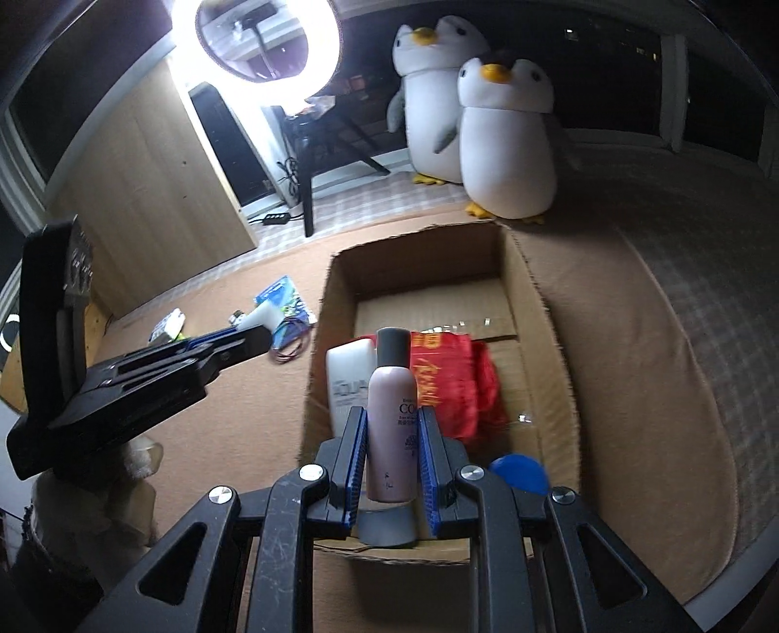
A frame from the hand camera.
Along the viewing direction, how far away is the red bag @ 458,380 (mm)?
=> 202 mm or so.
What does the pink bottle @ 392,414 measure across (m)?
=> 0.019 m or so.
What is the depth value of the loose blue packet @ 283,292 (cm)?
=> Close to 37.4 cm.
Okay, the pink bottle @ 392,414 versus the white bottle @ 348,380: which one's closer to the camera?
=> That would be the pink bottle.
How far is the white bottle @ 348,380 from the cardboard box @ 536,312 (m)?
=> It comes to 0.145 m.
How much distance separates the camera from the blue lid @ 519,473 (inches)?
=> About 6.9 in.
